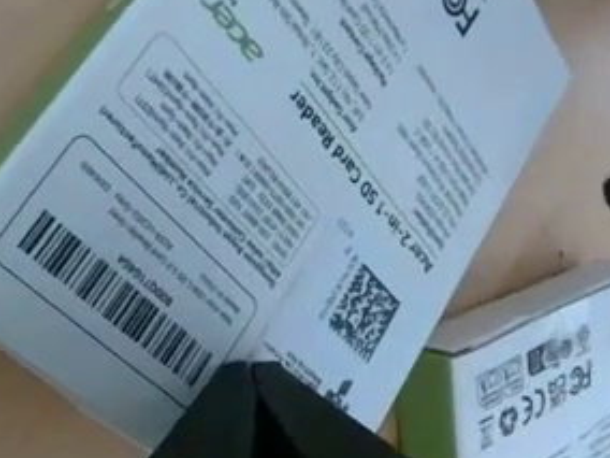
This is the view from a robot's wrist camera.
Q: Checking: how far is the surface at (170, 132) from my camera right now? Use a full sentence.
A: In camera coordinates, the surface at (170, 132) has a depth of 9.3 cm.
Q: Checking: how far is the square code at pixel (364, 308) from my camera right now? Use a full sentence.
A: In camera coordinates, the square code at pixel (364, 308) has a depth of 12.0 cm.
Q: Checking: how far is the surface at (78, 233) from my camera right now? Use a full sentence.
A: In camera coordinates, the surface at (78, 233) has a depth of 8.5 cm.
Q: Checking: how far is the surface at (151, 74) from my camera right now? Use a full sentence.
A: In camera coordinates, the surface at (151, 74) has a depth of 9.0 cm.
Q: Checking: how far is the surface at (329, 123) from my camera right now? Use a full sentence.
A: In camera coordinates, the surface at (329, 123) has a depth of 11.1 cm.
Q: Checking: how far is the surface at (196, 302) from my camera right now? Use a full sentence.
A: In camera coordinates, the surface at (196, 302) has a depth of 9.8 cm.
